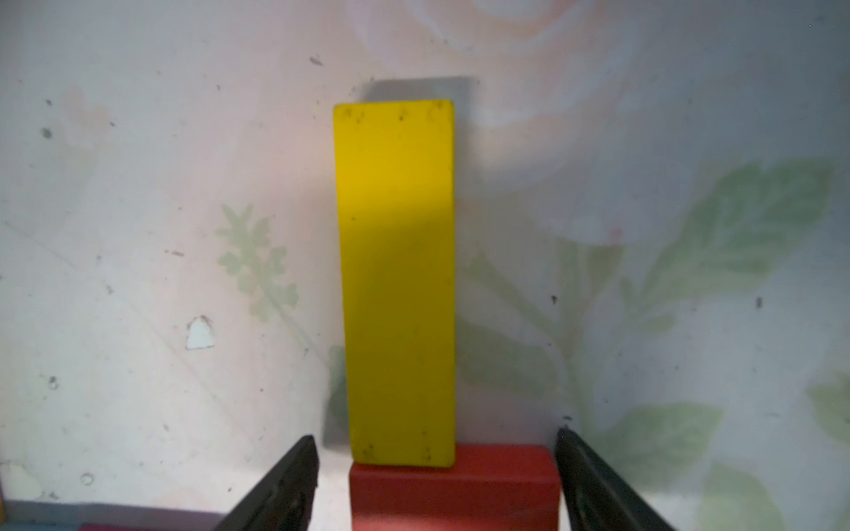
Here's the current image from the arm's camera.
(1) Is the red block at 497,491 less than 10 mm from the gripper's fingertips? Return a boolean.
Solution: false
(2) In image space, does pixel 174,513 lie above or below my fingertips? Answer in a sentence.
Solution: Pixel 174,513 appears below the fingertips in the image.
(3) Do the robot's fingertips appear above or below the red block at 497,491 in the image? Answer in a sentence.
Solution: In the image, the robot's fingertips are above the red block at 497,491.
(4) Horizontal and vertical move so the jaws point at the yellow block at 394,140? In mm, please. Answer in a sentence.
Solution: Lining the jaws up with the yellow block at 394,140 requires a translation of 9 mm to the left and 82 mm up.
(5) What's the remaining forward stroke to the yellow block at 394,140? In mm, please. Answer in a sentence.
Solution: For the fingertips to be even with the yellow block at 394,140, the arm must advance 16 mm.
